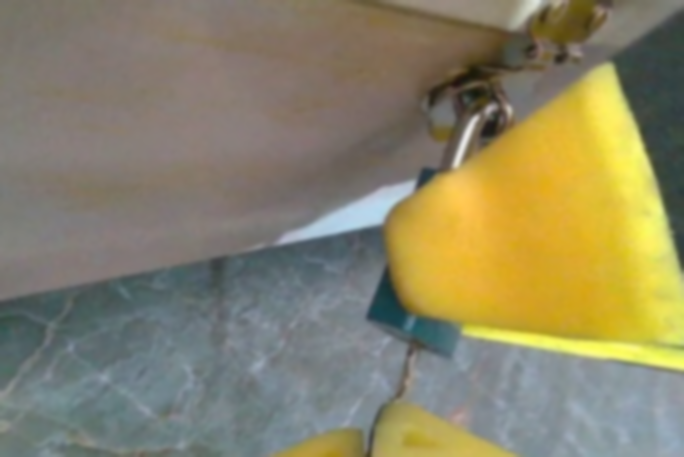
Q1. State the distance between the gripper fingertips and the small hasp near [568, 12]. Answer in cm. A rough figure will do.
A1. Roughly 7 centimetres.

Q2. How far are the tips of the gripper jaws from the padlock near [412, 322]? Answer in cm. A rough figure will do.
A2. That's about 2 centimetres.

